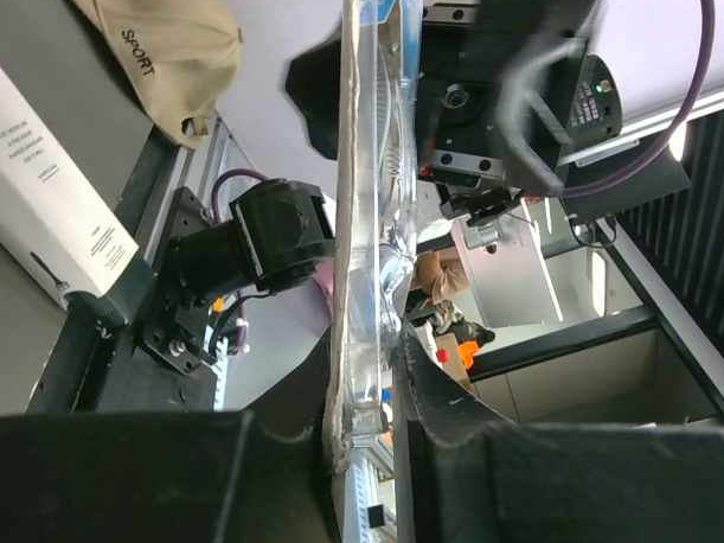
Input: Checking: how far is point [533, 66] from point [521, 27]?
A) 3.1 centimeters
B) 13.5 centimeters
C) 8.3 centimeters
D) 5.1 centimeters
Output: C
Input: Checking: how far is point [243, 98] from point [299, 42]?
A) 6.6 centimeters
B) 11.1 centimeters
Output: B
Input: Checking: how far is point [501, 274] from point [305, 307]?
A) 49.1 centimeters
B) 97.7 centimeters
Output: A
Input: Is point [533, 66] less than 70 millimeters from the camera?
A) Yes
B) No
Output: B
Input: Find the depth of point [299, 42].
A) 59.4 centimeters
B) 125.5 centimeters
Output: A
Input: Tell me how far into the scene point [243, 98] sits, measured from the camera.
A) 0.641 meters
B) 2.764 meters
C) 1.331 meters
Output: A
